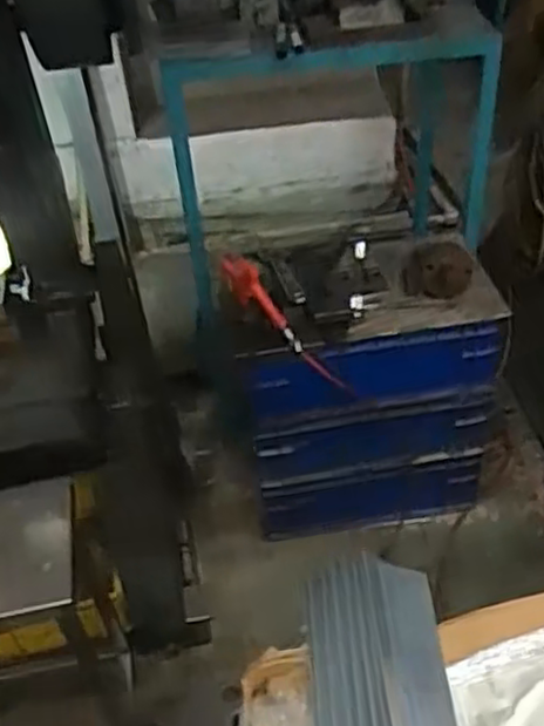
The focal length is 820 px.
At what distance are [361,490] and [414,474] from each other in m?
0.12

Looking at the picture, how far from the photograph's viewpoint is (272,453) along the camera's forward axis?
1.61m

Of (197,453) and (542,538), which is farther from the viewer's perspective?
(197,453)

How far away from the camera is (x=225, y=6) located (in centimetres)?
140.1

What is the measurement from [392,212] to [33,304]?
5.066 ft

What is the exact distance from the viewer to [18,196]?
1282 mm

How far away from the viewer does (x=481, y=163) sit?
1797mm

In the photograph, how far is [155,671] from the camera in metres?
1.54

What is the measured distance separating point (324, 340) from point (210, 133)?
44.79 inches

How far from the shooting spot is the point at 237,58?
1437 mm

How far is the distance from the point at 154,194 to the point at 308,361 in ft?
3.62

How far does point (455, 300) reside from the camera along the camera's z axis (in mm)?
1469

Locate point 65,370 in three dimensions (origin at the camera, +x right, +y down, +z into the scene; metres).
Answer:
(-0.285, 0.016, 1.183)

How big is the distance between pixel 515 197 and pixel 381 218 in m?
0.70

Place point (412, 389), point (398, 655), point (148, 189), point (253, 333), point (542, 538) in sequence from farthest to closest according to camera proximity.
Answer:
point (148, 189) > point (542, 538) > point (412, 389) > point (253, 333) > point (398, 655)

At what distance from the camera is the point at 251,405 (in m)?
1.53

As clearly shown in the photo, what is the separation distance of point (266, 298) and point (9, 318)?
0.39m

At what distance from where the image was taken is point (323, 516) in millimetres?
1712

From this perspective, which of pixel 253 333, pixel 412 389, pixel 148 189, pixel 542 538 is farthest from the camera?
pixel 148 189

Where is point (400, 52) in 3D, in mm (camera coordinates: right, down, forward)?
(216, -501, 1414)

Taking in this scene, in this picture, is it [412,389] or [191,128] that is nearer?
[412,389]

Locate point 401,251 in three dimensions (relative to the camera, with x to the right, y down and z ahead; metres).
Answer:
(0.252, -0.206, 1.591)
